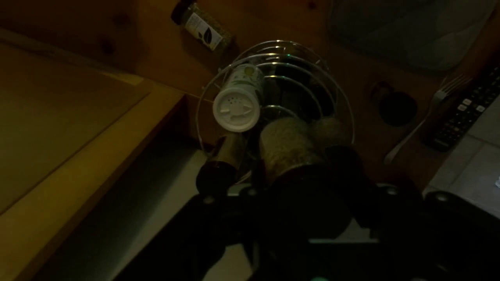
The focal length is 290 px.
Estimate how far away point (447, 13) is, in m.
0.393
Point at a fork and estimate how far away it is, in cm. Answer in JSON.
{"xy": [461, 81], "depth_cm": 43.2}
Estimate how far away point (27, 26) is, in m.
0.483
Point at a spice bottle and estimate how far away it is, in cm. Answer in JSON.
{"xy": [188, 16], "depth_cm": 40.4}
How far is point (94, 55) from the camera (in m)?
0.491
